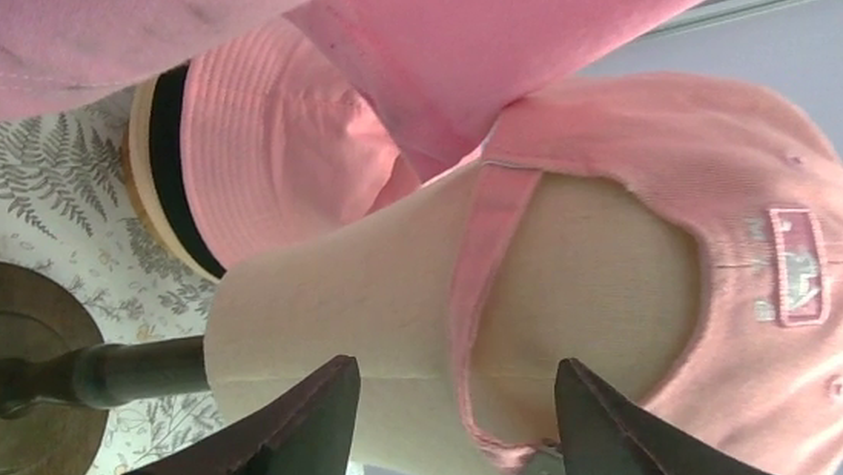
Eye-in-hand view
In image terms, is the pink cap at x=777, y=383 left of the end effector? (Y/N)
N

